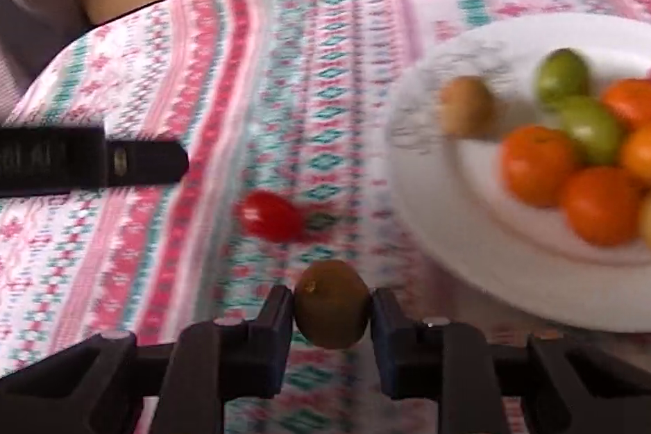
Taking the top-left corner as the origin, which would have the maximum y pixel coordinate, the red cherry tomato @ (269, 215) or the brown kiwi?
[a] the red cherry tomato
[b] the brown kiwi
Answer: b
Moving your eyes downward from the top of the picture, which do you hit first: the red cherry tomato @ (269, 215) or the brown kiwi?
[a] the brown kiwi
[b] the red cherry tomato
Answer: b
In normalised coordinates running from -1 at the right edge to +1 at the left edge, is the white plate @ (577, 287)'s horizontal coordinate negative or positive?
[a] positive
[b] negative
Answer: b
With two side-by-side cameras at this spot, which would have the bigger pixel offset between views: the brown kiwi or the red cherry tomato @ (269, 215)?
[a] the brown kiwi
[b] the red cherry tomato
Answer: a
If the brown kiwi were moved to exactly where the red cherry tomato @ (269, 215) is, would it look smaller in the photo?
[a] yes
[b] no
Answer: a
